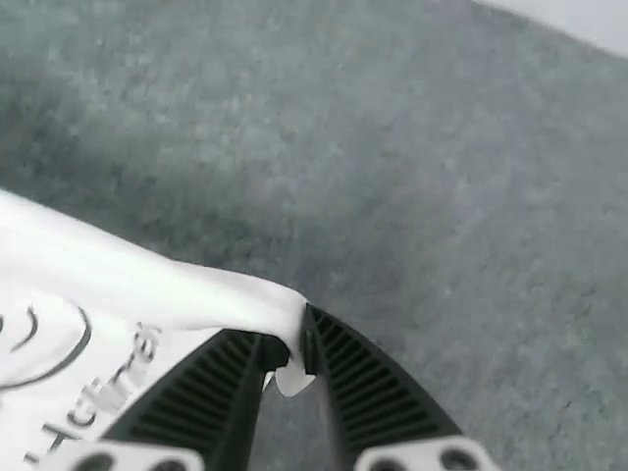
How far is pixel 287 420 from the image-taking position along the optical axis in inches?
9.43

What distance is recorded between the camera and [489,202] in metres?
0.33

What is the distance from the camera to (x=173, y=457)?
7.4 cm

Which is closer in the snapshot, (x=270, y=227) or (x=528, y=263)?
(x=270, y=227)

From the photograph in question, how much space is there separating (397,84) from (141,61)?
0.583 ft

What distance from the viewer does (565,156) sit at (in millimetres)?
373

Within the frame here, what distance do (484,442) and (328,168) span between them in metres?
0.20

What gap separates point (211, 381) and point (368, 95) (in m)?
0.27

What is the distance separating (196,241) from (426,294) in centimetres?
14.9

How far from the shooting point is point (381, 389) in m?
0.09

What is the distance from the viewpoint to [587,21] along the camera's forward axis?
0.41 metres

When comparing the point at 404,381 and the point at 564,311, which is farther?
the point at 564,311

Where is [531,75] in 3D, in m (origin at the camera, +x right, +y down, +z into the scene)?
(0.182, -0.141, 0.389)

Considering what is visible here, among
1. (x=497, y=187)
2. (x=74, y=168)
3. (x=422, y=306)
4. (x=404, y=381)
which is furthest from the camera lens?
(x=497, y=187)

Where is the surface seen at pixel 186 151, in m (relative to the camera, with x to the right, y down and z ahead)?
(-0.080, -0.050, 0.260)

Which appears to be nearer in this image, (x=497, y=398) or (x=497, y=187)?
(x=497, y=398)

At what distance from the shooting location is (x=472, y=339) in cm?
29.3

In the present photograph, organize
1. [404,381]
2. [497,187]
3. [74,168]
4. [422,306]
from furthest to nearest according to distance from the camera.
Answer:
1. [497,187]
2. [422,306]
3. [74,168]
4. [404,381]

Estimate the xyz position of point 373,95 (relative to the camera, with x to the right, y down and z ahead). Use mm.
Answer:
(36, -102, 321)

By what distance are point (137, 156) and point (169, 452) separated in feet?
0.68

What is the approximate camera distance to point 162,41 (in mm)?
275

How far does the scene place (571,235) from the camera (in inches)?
13.76

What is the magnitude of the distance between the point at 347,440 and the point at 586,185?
369 mm
